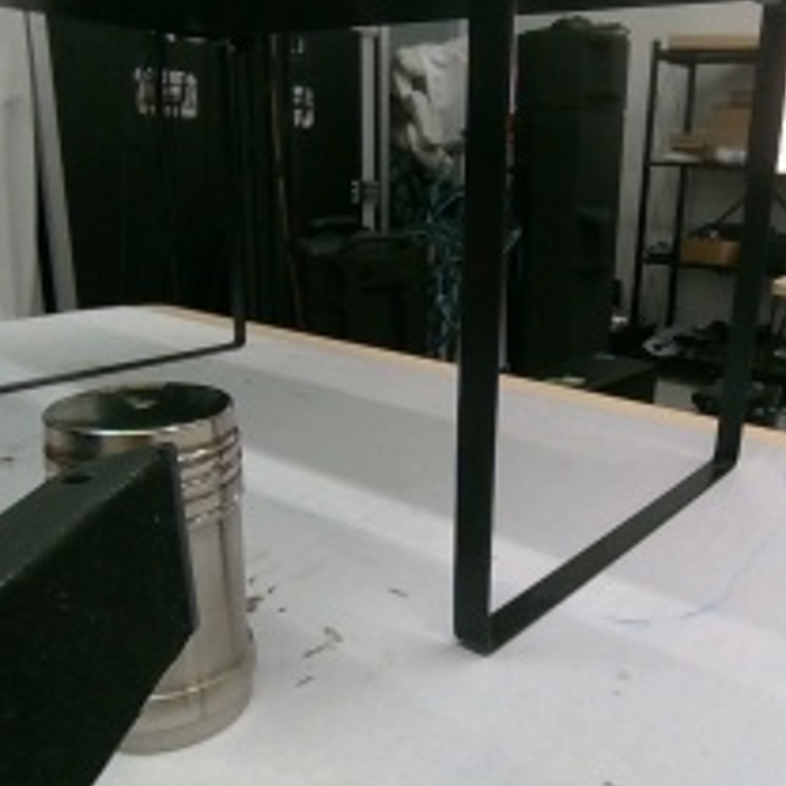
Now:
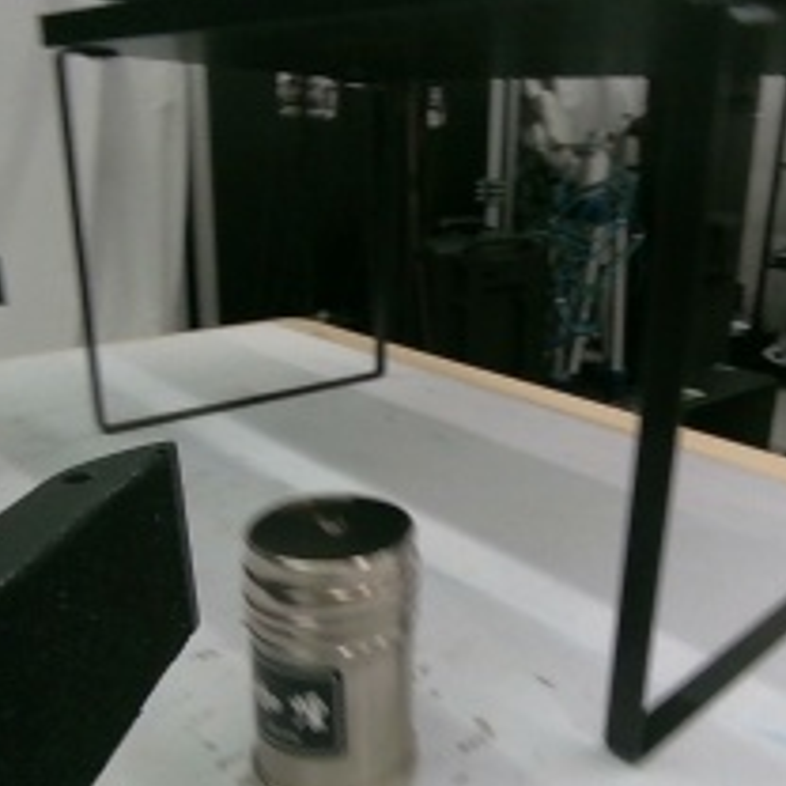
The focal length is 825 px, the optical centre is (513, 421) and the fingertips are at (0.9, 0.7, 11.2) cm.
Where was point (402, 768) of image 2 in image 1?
[236, 666]
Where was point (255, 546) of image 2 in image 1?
[53, 419]
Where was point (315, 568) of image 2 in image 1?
[120, 433]
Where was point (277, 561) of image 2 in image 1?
[77, 432]
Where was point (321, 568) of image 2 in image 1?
[126, 433]
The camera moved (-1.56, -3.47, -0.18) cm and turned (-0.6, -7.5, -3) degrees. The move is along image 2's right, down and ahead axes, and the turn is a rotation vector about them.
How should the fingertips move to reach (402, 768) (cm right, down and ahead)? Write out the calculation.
Same point in image 1: (236, 666)
Lens distortion: small
Corrected for the turn = (236, 666) rotated by (0.6, 7.5, 3) degrees = (341, 637)
Parallax in y = 637 - 768 = -131 px
Pixels from centre = 637 - 421 = 216 px
Depth = (focal length * move down - pixels from centre * move ahead) / parallax = (825 * (-3.47) - 216 * (-0.18)) / (-131) = (-2862.75 - (-38.88)) / (-131) = -2823.87 / (-131) = 21.6 cm
Right of the camera = (x - centre x) * depth / focal length = (402 - 513) * 21.6 / 825 = -2.9 cm
Down from the camera = (y - centre y) * depth / focal length = (768 - 421) * 21.6 / 825 = 9.1 cm
Offset = (right, down, depth) - fingertips = (-2.9, 9.1, 21.6) - (0.9, 0.7, 11.2) = (-3.8, 8.4, 10.4) cm
Would closing now pinch that exact spot? no
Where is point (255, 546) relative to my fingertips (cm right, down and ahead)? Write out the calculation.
Same point in image 1: (53, 419)
Lens distortion: small
Corrected for the turn = (53, 419) rotated by (0.6, 7.5, 3) degrees = (186, 391)
Parallax in y = 391 - 546 = -155 px
Pixels from centre = 391 - 421 = -30 px
Depth = (focal length * move down - pixels from centre * move ahead) / parallax = (825 * (-3.47) - (-30) * (-0.18)) / (-155) = (-2862.75 - 5.4) / (-155) = -2868.15 / (-155) = 18.5 cm
Right of the camera = (x - centre x) * depth / focal length = (255 - 513) * 18.5 / 825 = -5.8 cm
Down from the camera = (y - centre y) * depth / focal length = (546 - 421) * 18.5 / 825 = 2.8 cm
Offset = (right, down, depth) - fingertips = (-5.8, 2.8, 18.5) - (0.9, 0.7, 11.2) = (-6.7, 2.1, 7.3) cm
Would closing now pinch that exact spot? no
